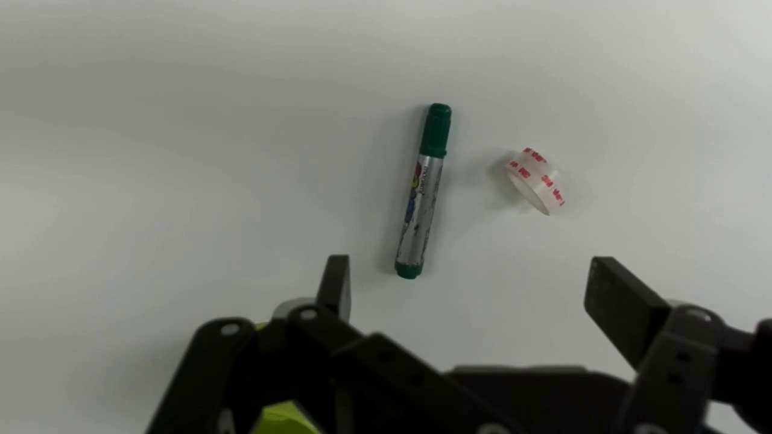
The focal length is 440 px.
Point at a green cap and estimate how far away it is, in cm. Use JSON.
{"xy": [438, 118], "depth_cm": 28.0}
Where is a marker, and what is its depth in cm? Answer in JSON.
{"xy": [408, 264], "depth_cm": 30.0}
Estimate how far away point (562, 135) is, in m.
0.306
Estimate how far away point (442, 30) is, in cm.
27.9
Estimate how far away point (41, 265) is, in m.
0.293
